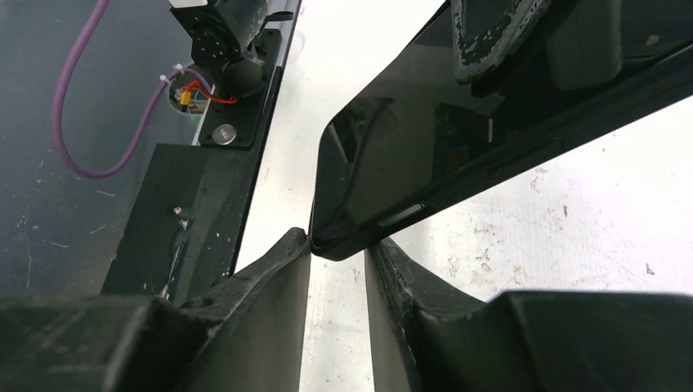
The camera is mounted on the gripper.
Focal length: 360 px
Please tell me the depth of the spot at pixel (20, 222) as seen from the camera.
41.5 cm
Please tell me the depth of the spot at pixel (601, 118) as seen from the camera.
7.5 cm
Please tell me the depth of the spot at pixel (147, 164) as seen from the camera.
43.4 cm
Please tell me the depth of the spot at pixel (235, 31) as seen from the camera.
35.2 cm
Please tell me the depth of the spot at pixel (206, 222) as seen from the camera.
39.6 cm
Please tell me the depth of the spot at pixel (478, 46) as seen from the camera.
9.8 cm
